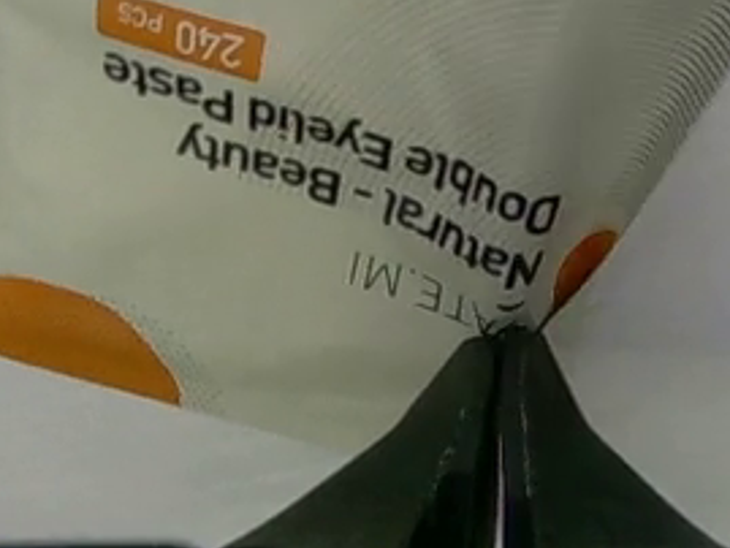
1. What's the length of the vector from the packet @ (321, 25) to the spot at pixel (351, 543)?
Somewhere around 7.4 centimeters.
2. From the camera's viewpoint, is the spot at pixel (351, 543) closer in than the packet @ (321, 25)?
Yep.
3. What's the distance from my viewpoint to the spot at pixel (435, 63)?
Roughly 13.3 centimeters from the viewpoint.
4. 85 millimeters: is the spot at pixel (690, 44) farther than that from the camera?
Yep.
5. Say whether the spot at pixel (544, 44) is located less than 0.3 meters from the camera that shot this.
Yep.
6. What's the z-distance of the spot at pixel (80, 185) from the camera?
Its depth is about 15.7 centimeters.
